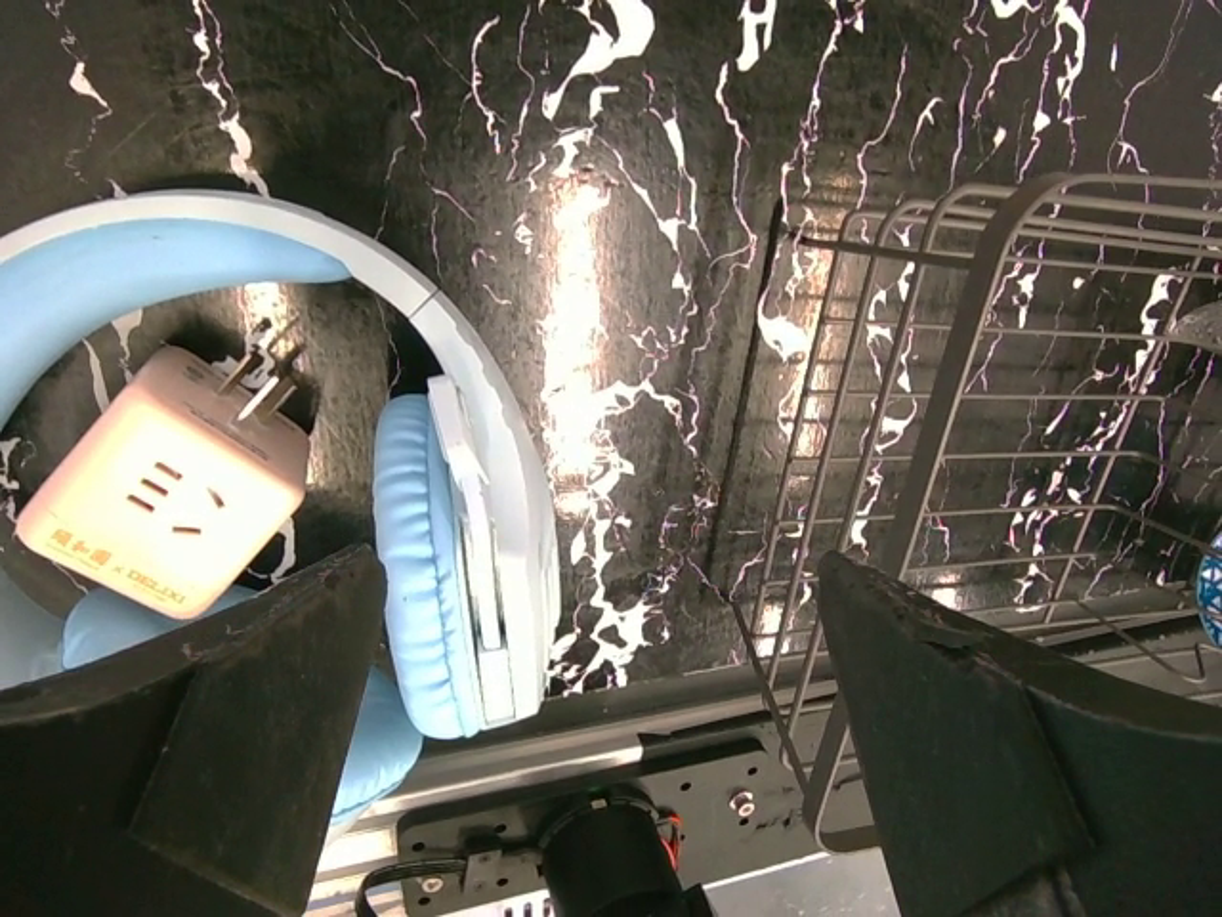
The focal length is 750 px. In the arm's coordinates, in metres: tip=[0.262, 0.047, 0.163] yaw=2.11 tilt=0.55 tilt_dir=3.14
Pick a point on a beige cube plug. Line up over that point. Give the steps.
Beige cube plug: pixel (161, 501)
Going straight down, the gripper lands at: (519, 419)
Offset right in the image ≈ -0.103 m
Offset up in the image ≈ -0.016 m
Image right, in the arm's axes = (cos(yaw), sin(yaw)) = (cos(2.11), sin(2.11)) = (-0.513, 0.858)
Image up, in the arm's axes = (-sin(yaw), cos(yaw)) = (-0.858, -0.513)
Move = offset right × image right + offset up × image up = -0.103 × (-0.513, 0.858) + (-0.016) × (-0.858, -0.513) = (0.067, -0.080) m
Goal = tip + move = (0.262, 0.047) + (0.067, -0.080) = (0.329, -0.033) m
Distance to move = √(0.067² + (-0.080)²) = 0.104 m
Lined up before moving (within 0.02 m)? 0.104 ≥ 0.02, so no
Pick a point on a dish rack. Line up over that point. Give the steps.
Dish rack: pixel (993, 383)
Going straight down, the gripper lands at: (519, 419)
Offset right in the image ≈ 0.246 m
Offset up in the image ≈ -0.026 m (measured parallel to the ground, though from here the point appears above the landing spot)
Image right, in the arm's axes = (cos(yaw), sin(yaw)) = (cos(2.11), sin(2.11)) = (-0.513, 0.858)
Image up, in the arm's axes = (-sin(yaw), cos(yaw)) = (-0.858, -0.513)
Move = offset right × image right + offset up × image up = 0.246 × (-0.513, 0.858) + (-0.026) × (-0.858, -0.513) = (-0.104, 0.224) m
Goal = tip + move = (0.262, 0.047) + (-0.104, 0.224) = (0.158, 0.271) m
Distance to move = √((-0.104)² + 0.224²) = 0.247 m
Lined up before moving (within 0.02 m)? 0.247 ≥ 0.02, so no
